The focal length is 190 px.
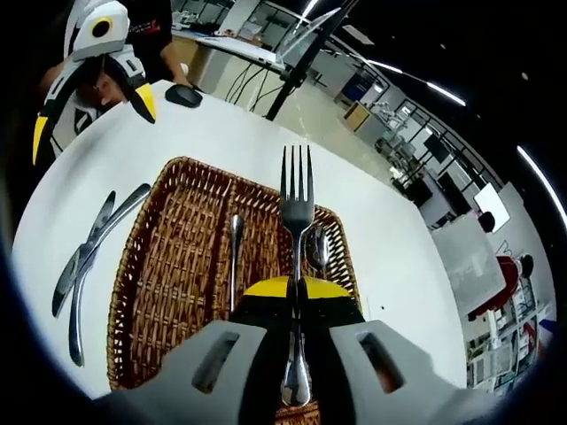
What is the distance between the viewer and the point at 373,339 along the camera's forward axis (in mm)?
48

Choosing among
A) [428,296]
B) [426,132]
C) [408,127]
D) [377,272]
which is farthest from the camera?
[408,127]

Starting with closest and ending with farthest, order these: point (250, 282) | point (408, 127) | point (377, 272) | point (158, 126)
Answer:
point (250, 282) < point (158, 126) < point (377, 272) < point (408, 127)

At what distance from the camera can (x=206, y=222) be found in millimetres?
212

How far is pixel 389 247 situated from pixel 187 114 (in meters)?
0.567

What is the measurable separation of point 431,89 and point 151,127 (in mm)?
5462

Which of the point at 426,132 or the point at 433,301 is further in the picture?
the point at 426,132

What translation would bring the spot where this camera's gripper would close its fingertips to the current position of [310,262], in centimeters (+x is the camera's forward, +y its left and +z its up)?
(12.0, -1.2, -3.4)

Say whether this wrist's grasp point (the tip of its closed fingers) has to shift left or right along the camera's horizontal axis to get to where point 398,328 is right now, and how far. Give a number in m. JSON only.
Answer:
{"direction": "right", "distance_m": 0.192}

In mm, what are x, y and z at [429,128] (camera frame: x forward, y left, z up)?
(3905, -3732, 1894)

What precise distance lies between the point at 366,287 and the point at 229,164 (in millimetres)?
324

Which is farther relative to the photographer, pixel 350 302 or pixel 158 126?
pixel 158 126

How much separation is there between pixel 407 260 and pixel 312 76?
598.9cm

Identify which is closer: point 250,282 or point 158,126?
point 250,282

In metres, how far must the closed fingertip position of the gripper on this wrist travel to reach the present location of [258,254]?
0.111

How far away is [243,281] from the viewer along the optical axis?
19.0 cm

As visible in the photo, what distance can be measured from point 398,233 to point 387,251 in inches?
5.30

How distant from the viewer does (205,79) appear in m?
1.592

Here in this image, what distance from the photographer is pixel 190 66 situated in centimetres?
132.5

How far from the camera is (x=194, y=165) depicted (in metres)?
0.202

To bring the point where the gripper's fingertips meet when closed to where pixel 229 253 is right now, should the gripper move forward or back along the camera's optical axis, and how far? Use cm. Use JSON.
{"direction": "forward", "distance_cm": 7.4}

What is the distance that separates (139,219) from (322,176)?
1.289 feet

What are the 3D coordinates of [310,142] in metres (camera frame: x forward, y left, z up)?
(0.551, -0.052, 0.169)

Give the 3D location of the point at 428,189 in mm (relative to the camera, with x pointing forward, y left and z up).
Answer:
(3310, -2930, 168)

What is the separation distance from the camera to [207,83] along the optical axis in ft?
5.674

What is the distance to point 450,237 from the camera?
667mm

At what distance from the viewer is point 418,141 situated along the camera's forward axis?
4.119 meters
